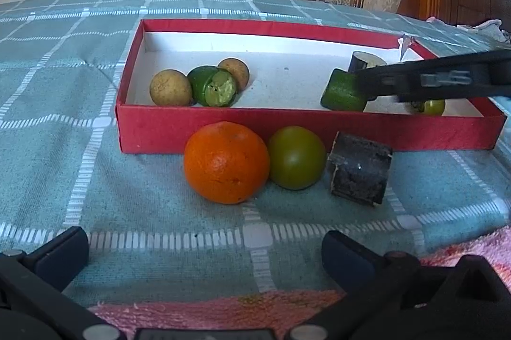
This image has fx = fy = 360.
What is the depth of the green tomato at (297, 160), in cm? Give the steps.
True span: about 3.4 cm
Edges: (295, 126), (299, 189)
Span in pixels = sqrt((299 - 295)^2 + (189 - 126)^2) = 63 px
Distance from the camera = focal length * true span / span in pixels = 360 * 3.4 / 63 = 19.4 cm
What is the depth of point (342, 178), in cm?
17.5
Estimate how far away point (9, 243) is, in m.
0.15
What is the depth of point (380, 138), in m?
0.21
